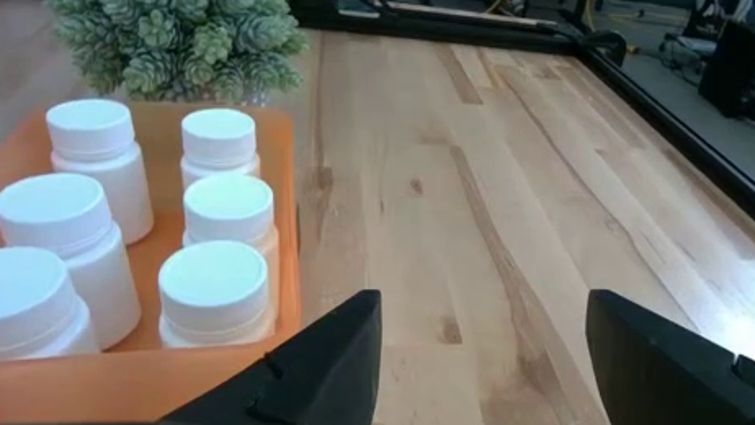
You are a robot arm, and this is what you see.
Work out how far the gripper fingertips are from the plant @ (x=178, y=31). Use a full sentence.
Measured from the fingertips, the plant @ (x=178, y=31) is 297 mm away.
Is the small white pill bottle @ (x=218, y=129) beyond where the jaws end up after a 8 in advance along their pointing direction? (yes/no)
no
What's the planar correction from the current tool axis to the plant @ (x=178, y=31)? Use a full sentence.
The in-plane displacement from the gripper axis to the plant @ (x=178, y=31) amounts to 169 mm left and 55 mm up.
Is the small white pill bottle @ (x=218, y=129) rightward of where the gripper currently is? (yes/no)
no
